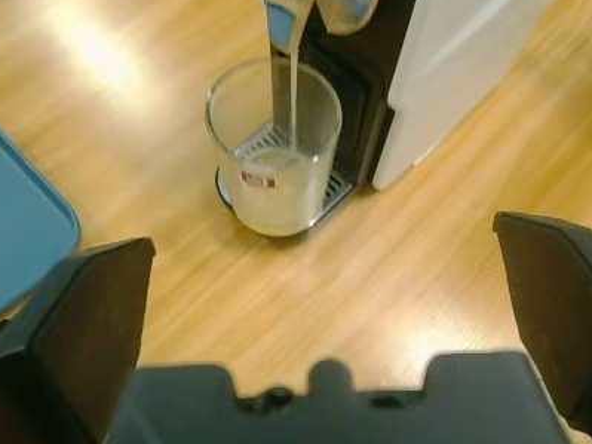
[request] What's the depth to the surface at x=3, y=150? (Unit: metres) Leave out the unit.
[reply] 0.346
[request] How far from the camera would you say the coffee seen at x=276, y=195 is? (Unit: metres) Leave out the unit.
[reply] 0.256
[request] Give me the range from the camera to the surface at x=100, y=170. (Unit: metres) Leave out the unit.
[reply] 0.347
